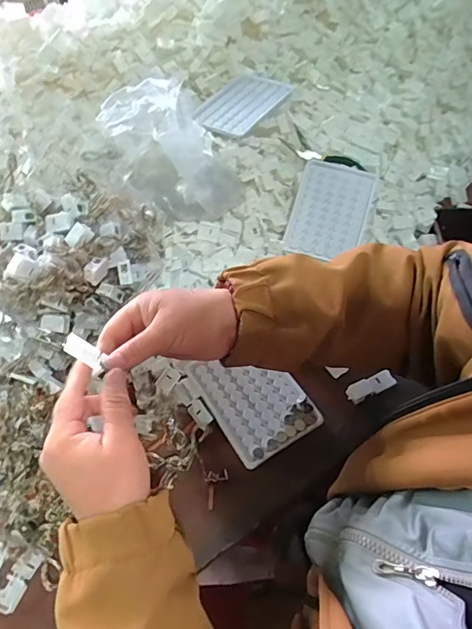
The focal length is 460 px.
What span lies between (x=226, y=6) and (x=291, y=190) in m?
0.297

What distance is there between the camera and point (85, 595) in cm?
28.0

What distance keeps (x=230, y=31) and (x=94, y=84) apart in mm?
226

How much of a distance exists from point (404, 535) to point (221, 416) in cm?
21.7

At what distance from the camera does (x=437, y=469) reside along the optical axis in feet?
0.994

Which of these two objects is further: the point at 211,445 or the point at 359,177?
the point at 359,177

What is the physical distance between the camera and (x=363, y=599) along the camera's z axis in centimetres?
29.3

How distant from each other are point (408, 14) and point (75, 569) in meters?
1.033

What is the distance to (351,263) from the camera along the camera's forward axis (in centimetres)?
40.1

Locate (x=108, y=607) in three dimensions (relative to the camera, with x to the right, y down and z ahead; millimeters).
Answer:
(-77, 177, 276)

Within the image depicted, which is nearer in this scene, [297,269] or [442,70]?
[297,269]

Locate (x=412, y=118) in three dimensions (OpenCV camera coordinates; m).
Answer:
(0.283, -0.313, 0.733)

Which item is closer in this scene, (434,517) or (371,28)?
(434,517)

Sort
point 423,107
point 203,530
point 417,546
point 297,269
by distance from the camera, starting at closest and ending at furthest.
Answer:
1. point 417,546
2. point 297,269
3. point 203,530
4. point 423,107

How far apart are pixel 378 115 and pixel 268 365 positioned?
1.640ft

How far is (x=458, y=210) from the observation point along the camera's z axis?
0.676m

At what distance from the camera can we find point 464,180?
73.8 cm

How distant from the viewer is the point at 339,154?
0.653 meters

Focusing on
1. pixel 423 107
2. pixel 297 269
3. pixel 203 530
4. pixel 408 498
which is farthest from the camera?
pixel 423 107

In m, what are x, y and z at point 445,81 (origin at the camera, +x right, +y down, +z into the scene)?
(0.376, -0.417, 0.821)

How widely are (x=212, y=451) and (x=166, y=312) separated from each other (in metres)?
0.184

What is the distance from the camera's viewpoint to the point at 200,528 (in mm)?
432

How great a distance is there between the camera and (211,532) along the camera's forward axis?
43.0 centimetres
